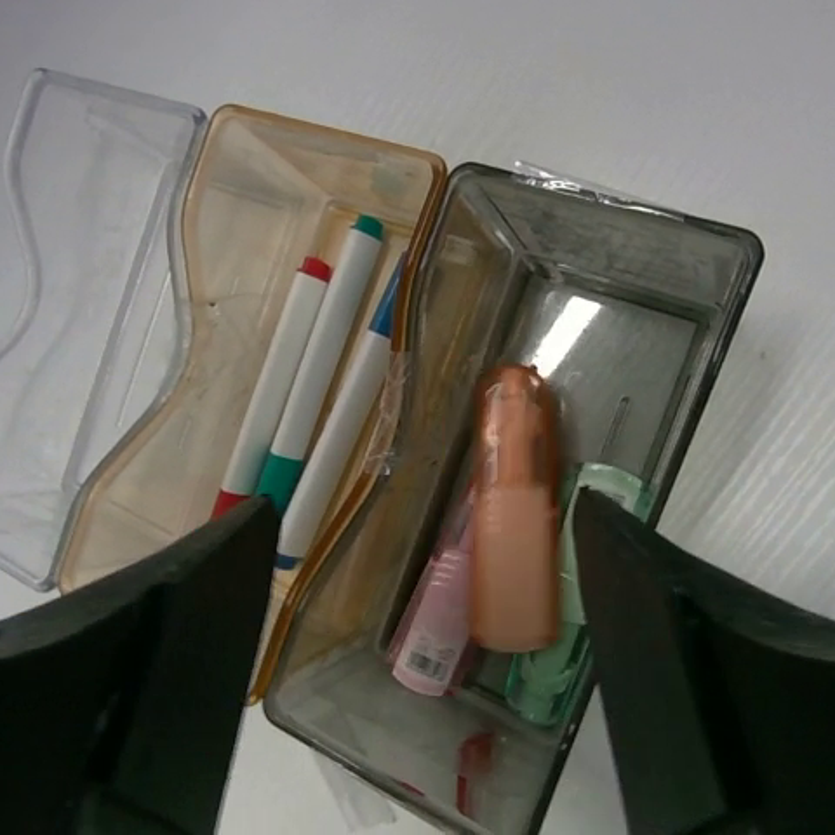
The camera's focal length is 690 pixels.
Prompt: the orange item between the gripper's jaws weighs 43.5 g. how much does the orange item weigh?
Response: the orange item weighs 43.5 g.

Prompt: If the gripper moves 10 centimeters in the direction it points, is it still short of the organiser box at [620, 223], or not? Answer yes or no.
Response: no

Prompt: Is the TCP nearer the spot at [515, 505] or the spot at [432, 641]?
Response: spot at [515, 505]

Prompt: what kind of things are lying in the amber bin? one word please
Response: markers

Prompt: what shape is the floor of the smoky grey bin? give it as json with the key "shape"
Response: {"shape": "rectangle"}

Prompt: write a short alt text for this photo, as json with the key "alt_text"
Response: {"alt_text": "a gripper over clear, amber and grey plastic bins holding markers and small colourful items"}

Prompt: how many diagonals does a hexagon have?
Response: a hexagon has nine diagonals.

Prompt: In which direction and by how much should the end effector translate sideways to align with the organiser box at [620, 223] (centimeters)? Roughly is fine. Just the number. Use signs: + is right.
Response: +5

